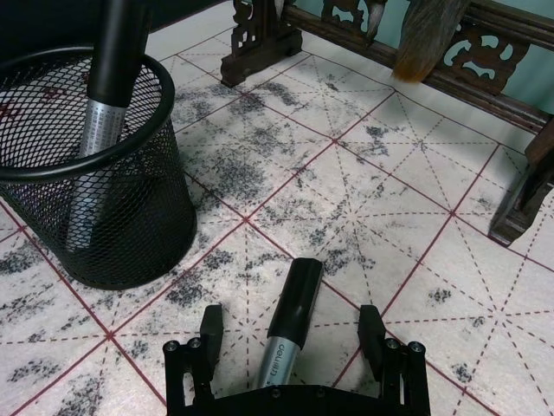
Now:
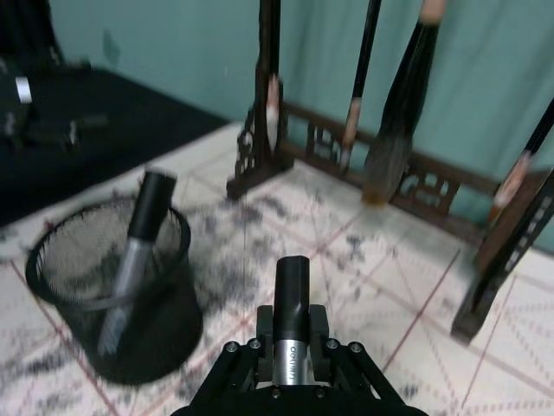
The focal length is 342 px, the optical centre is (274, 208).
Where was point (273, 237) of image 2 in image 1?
[279, 126]
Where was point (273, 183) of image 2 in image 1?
[278, 69]
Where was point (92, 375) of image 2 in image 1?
[65, 278]
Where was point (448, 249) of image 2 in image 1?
[486, 142]
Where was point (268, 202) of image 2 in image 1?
[272, 89]
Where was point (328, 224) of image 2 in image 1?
[344, 113]
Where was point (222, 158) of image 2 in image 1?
[215, 40]
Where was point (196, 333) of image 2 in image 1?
[189, 231]
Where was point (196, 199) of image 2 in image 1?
[183, 84]
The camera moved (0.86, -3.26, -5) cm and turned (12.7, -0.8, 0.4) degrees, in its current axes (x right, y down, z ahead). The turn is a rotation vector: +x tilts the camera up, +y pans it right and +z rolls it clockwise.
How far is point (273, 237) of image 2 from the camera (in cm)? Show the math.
Match in image 1: (279, 126)
Lens distortion: small
Corrected for the turn = (279, 126) rotated by (-12.7, 0.8, -0.4) degrees = (283, 203)
Disparity in y = 203 - 237 = -34 px
Pixels from centre = 203 - 208 = -5 px
Depth = (focal length * move down - pixels from centre * move ahead) / disparity = (342 * (-3.26) - (-5) * (-5)) / (-34) = (-1114.92 - 25) / (-34) = -1139.92 / (-34) = 33.5 cm
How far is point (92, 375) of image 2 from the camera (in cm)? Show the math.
Match in image 1: (65, 278)
Lens distortion: small
Corrected for the turn = (65, 278) rotated by (-12.7, 0.8, -0.4) degrees = (57, 363)
Disparity in x = 57 - 92 = -35 px
Pixels from centre = 57 - 274 = -217 px
Depth = (focal length * move right - pixels from centre * move ahead) / disparity = (342 * 0.86 - (-217) * (-5)) / (-35) = (294.12 - 1085) / (-35) = -790.88 / (-35) = 22.6 cm
